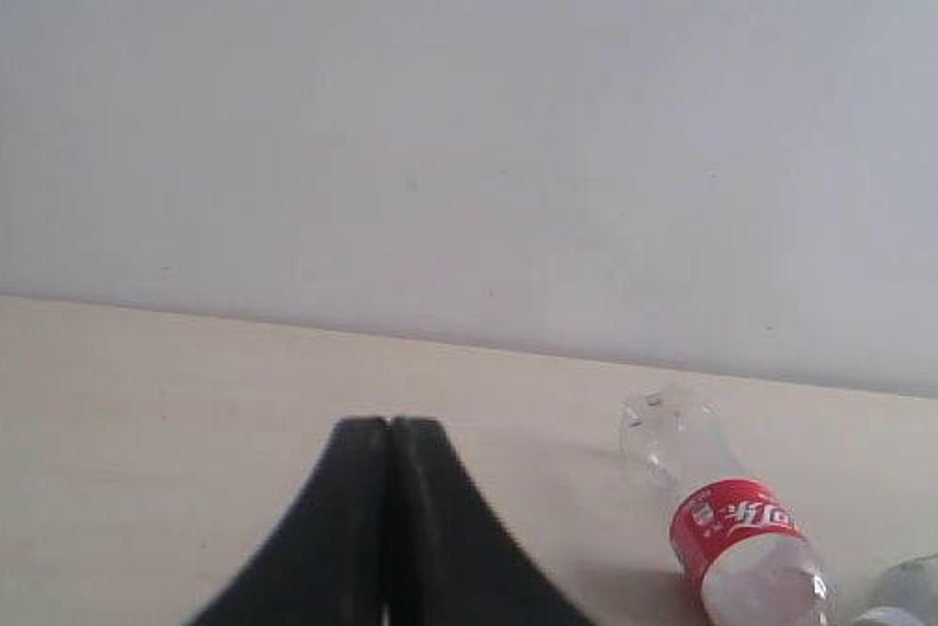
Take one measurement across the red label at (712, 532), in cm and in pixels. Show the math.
Physical size ≈ 5.6 cm
Edges: (676, 551), (776, 500)
Apparent size = √((776 - 676)² + (551 - 500)²) = 112 px
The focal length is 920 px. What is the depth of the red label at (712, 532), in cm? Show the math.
Depth = focal length × physical size / apparent size = 920 × 5.6 / 112 = 46.0 cm
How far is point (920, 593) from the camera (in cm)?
43.9
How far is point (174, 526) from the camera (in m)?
0.47
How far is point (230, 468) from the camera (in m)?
0.52
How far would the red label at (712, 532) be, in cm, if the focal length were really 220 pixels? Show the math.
Depth = focal length × physical size / apparent size = 220 × 5.6 / 112 = 11.0 cm
